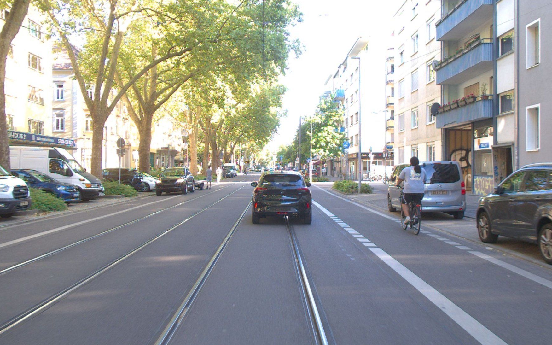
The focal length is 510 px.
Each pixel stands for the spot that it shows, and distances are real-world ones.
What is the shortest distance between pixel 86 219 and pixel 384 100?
172 feet

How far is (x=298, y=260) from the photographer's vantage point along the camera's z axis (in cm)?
868

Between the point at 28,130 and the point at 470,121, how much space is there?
3596 cm

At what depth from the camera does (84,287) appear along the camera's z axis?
6.70 m

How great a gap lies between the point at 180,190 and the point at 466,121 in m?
17.5

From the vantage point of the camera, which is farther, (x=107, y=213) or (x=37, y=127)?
(x=37, y=127)

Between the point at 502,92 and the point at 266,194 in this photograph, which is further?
the point at 502,92

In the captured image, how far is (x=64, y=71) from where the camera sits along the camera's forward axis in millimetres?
60424

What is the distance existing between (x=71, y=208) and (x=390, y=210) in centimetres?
1309

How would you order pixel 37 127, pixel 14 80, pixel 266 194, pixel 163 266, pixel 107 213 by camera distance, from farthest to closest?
pixel 37 127
pixel 14 80
pixel 107 213
pixel 266 194
pixel 163 266

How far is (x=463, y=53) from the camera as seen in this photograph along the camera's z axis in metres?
27.8

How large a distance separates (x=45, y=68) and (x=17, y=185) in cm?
3518

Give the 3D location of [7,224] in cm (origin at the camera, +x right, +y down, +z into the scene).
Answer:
(-809, 150, 1548)

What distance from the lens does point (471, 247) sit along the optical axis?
423 inches

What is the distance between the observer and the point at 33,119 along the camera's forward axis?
45011mm

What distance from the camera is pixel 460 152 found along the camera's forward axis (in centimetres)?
3248

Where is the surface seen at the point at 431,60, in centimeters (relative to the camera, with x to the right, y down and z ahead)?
(1094, -752, 3559)

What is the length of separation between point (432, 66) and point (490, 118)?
7.84 m

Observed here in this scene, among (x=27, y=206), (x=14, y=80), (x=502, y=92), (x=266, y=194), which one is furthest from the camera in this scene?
(x=14, y=80)

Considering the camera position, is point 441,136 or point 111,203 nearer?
point 111,203

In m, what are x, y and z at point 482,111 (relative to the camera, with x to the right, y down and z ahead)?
(10.36, -2.94, 25.36)

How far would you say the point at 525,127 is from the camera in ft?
71.8

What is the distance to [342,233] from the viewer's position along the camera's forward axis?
41.0 feet
